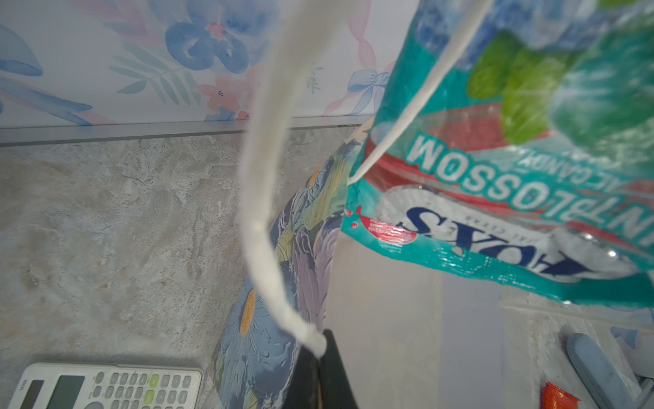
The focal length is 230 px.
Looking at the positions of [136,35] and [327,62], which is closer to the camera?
[136,35]

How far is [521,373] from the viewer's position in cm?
43.5

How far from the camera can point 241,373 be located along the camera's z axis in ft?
0.50

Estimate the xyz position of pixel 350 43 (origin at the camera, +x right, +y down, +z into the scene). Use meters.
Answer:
(0.046, -0.252, 0.371)

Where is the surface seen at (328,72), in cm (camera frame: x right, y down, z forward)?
(1.2, -22.9, 40.8)

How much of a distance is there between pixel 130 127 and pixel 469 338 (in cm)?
67.0

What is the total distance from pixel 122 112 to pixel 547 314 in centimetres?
89.3

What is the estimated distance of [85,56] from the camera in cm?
27.4

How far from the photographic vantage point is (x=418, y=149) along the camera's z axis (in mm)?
77

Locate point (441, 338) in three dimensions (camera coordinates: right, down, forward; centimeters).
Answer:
(20.9, 21.1, 40.0)

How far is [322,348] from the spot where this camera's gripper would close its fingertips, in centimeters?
1.6

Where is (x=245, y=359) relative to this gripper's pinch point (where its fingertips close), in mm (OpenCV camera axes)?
(-50, 42, 58)

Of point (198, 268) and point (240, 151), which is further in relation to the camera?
point (240, 151)

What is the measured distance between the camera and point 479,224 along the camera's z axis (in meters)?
0.09

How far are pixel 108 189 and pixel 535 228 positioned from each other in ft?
1.46

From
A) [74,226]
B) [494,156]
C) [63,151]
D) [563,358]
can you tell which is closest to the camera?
[494,156]

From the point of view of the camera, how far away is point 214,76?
348 millimetres

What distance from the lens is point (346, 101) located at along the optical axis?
0.49 metres

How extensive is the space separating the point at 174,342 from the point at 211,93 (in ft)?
1.12

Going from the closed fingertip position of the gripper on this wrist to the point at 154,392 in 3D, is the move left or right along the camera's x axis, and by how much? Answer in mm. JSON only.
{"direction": "left", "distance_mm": 186}

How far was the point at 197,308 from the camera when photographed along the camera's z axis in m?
0.31

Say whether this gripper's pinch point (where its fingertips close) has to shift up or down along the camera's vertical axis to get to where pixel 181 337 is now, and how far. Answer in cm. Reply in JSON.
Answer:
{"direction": "down", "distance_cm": 10.2}

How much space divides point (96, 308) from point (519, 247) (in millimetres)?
408

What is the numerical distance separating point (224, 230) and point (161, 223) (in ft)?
0.28

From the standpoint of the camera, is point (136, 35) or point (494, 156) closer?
point (494, 156)

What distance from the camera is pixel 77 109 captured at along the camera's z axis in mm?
326

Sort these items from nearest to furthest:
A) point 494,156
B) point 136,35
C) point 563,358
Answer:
point 494,156 → point 136,35 → point 563,358
